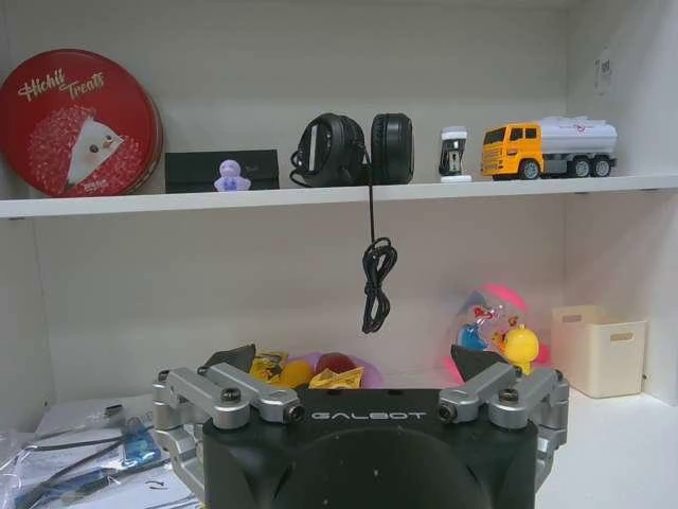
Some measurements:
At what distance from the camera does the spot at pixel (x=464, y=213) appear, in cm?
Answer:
78.1
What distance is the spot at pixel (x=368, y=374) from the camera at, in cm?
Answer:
66.9
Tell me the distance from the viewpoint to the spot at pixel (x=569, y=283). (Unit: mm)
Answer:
817
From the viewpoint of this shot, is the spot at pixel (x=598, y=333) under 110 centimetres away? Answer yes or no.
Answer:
Yes.
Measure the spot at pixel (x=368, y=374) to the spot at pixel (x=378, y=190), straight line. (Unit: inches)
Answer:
12.5
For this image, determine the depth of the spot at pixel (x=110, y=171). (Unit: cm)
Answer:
60.3
